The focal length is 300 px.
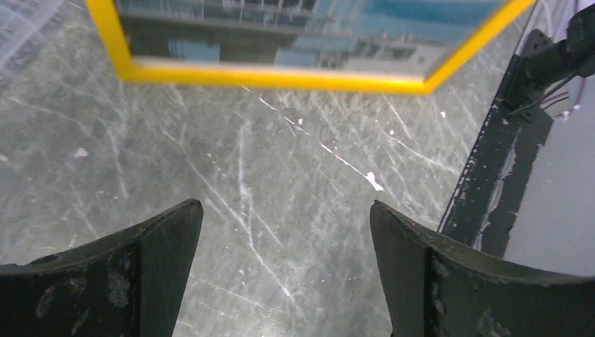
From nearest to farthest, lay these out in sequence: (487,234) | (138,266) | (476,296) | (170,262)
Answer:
(476,296), (138,266), (170,262), (487,234)

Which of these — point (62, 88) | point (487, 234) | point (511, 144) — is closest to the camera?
point (62, 88)

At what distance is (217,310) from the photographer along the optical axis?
339mm

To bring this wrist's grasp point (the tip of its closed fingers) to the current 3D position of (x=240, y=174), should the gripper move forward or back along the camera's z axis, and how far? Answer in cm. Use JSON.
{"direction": "forward", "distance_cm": 22.6}

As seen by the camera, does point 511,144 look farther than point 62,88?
Yes

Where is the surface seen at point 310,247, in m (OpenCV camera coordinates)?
(0.017, 0.097, 0.383)

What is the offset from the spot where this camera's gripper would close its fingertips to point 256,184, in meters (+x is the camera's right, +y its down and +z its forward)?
(-0.044, 0.000, 0.229)

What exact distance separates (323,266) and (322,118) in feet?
0.649

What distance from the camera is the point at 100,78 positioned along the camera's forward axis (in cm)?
34.9

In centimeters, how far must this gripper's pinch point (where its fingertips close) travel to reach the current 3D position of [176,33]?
23.6

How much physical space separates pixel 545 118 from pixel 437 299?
2.111 ft

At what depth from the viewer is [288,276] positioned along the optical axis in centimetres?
36.8

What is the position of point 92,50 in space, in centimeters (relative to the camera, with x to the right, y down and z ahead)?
(-24.0, -14.1, 35.2)

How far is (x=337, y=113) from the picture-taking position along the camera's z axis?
43.1 centimetres

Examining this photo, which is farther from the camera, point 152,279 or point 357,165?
point 357,165

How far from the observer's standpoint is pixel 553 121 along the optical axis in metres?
0.555

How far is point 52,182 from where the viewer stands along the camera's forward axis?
31.6 cm

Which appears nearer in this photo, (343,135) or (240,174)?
(240,174)

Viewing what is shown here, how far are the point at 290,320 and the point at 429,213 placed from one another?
247mm

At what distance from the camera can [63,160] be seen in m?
0.323

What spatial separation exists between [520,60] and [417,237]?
0.635 meters

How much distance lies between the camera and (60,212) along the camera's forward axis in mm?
314

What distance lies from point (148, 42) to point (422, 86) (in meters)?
0.358

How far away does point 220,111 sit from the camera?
38.2 cm

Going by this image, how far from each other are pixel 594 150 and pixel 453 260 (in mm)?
732

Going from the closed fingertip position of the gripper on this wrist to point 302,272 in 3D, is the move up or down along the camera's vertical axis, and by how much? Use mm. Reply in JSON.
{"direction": "down", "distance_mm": 108}

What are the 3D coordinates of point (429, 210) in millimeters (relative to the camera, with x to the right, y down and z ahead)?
(196, 59, 445)
